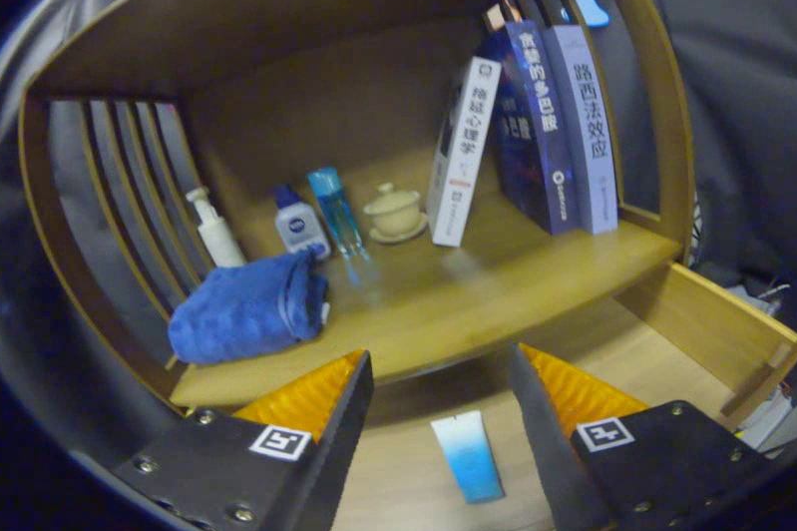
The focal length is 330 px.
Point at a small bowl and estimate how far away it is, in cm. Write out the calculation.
Location: (390, 212)
Edges: (370, 203), (419, 220)
Size in pixels = √((419 - 370)² + (220 - 203)²) = 52 px
Real size ≈ 7.2 cm
Depth = focal length · real size / size in pixels = 330 · 7.2 / 52 = 45.7 cm
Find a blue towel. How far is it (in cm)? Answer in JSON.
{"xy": [248, 313], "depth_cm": 24.9}
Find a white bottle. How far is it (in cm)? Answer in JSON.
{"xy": [213, 229], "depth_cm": 38.1}
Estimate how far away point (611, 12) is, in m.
0.554
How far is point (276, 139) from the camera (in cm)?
45.2
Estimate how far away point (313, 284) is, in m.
0.333
